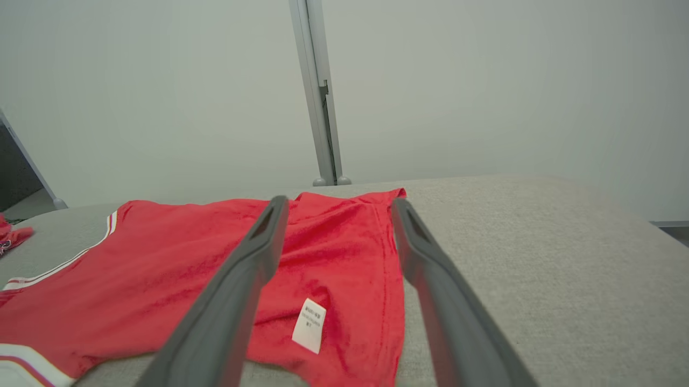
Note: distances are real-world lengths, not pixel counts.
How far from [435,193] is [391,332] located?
23.7 cm

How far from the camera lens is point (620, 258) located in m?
0.23

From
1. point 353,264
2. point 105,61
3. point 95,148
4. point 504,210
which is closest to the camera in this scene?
point 353,264

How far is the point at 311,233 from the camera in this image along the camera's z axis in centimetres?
28.1

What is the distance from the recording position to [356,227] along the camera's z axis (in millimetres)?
288

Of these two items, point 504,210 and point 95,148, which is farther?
point 95,148

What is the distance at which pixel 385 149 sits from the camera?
0.70 metres

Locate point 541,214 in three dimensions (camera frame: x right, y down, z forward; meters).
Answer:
(0.241, 0.028, 0.312)

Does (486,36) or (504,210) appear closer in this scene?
(504,210)

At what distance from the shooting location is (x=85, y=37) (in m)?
0.63

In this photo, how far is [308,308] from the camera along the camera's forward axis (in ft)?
0.65

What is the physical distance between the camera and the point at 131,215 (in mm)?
373

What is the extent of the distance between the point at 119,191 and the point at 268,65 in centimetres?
70.4

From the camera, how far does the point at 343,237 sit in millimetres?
275

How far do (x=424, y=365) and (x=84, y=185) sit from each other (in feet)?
3.90

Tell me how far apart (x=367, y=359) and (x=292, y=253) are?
0.401ft

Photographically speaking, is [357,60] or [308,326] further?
[357,60]

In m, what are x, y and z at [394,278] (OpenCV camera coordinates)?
(0.047, 0.079, 0.238)

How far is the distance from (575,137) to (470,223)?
556 millimetres

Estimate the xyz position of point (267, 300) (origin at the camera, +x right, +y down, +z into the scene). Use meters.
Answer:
(-0.065, 0.094, 0.225)

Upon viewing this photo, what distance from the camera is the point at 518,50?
55.0cm

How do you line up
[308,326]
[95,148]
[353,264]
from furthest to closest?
[95,148] > [353,264] > [308,326]

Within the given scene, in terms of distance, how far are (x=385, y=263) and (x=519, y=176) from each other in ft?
1.01
